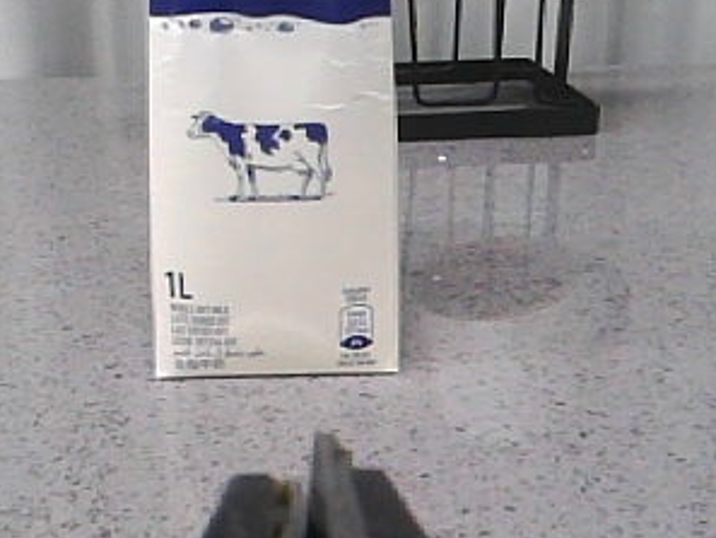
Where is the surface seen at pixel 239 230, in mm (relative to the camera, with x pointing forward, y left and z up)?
(334, 34, 11)

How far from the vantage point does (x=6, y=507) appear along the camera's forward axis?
29.0cm

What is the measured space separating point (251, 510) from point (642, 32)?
0.751 meters

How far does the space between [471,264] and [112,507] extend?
0.198 meters

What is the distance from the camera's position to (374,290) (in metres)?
0.347

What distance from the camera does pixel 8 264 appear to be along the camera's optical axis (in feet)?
1.463

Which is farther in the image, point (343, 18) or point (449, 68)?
point (449, 68)

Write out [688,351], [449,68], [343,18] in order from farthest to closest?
[449,68] → [688,351] → [343,18]

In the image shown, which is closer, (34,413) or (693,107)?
(34,413)

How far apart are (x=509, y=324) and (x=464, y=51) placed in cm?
42.6

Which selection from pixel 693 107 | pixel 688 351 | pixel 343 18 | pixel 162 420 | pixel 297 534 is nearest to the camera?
pixel 297 534

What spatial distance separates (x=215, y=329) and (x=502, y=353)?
0.093 metres

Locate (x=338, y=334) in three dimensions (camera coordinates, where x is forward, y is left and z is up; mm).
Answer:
(351, 6, -19)

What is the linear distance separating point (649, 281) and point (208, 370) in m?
0.172

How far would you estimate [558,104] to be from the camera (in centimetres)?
64.8

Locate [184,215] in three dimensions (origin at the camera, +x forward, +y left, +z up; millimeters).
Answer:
(332, 49, 15)

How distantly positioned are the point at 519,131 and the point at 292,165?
0.311 meters

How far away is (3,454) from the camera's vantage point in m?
0.315

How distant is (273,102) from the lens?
0.318 m

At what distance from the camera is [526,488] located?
0.301 m

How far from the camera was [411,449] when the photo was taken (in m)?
0.318

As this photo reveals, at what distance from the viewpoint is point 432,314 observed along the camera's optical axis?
15.89 inches

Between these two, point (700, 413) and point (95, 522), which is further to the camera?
point (700, 413)
